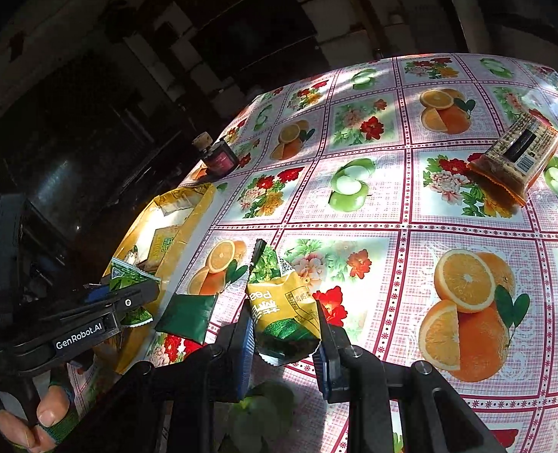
Depth to pixel x=414, y=312, please. Answer in mm. Roughly is fine. -> Around 126 millimetres.
Between pixel x=333, y=253 and pixel x=212, y=261, what's the distance, in mm? Roughly is fine. -> 152 millimetres
Guess how far pixel x=92, y=280 is from the lens. Answer in mm. Roughly is fine. -> It's roughly 2102 millimetres from the lens.
